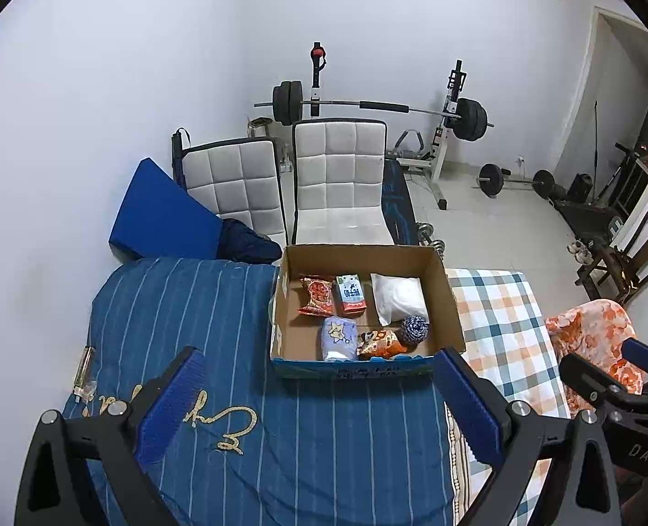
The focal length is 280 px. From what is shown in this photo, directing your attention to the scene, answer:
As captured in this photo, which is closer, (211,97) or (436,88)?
(211,97)

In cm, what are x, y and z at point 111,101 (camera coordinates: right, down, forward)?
(-58.1, -44.9, 51.4)

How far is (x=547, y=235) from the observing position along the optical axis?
191.6 centimetres

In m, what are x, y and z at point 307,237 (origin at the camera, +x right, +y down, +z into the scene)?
(-0.068, -0.108, 1.192)

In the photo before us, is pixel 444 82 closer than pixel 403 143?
Yes

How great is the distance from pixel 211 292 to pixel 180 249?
0.325 m

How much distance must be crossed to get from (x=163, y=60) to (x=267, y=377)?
3.556ft

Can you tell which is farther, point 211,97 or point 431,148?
point 431,148

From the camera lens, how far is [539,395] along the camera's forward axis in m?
0.453

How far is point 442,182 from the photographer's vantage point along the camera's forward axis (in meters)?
2.253

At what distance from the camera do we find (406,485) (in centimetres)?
37.5

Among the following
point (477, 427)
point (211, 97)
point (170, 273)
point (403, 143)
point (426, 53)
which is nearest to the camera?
point (477, 427)

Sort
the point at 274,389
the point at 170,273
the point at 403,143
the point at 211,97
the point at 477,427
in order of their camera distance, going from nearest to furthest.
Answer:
the point at 477,427, the point at 274,389, the point at 170,273, the point at 211,97, the point at 403,143

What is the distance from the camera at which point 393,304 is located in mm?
562

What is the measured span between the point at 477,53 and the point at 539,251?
165.3 centimetres

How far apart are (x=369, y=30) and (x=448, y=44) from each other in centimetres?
61.6

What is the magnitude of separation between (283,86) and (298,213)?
3.131 feet

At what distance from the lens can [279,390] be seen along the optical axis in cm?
49.5

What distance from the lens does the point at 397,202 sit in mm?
1765

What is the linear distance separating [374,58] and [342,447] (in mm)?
2225

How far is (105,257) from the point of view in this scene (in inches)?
23.27

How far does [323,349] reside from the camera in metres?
0.516

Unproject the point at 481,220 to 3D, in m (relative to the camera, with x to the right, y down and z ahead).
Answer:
(1.253, -0.337, 1.969)
